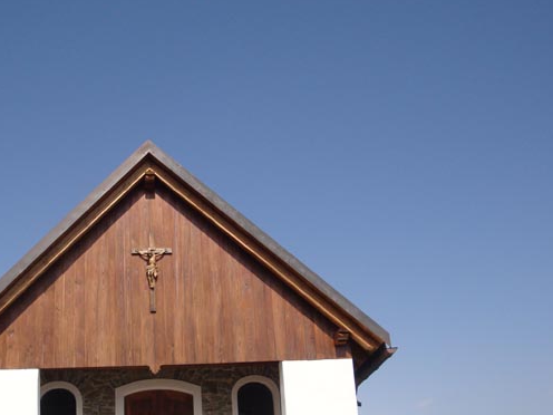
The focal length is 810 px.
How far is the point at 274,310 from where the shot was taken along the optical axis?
1615cm

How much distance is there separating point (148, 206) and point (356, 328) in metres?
4.88

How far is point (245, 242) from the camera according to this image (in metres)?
16.3

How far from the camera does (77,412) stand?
54.1 ft

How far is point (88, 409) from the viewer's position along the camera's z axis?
1658cm

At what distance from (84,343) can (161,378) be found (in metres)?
2.36

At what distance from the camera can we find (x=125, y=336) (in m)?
15.5

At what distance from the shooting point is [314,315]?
16.3m

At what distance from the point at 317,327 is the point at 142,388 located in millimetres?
4014

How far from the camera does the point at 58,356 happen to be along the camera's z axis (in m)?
15.2

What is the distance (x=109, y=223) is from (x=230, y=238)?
2.48 metres

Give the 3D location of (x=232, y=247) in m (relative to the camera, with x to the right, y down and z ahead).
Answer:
(-0.90, 0.81, 16.41)

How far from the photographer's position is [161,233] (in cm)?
1635

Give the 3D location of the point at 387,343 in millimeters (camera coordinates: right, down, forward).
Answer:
(2157, 2663, 16019)

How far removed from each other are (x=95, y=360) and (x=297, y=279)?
429 centimetres

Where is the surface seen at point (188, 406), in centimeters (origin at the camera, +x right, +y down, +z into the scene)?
(-188, 430, 1718)

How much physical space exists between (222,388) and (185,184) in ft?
14.8

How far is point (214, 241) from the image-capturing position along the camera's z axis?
53.8 ft
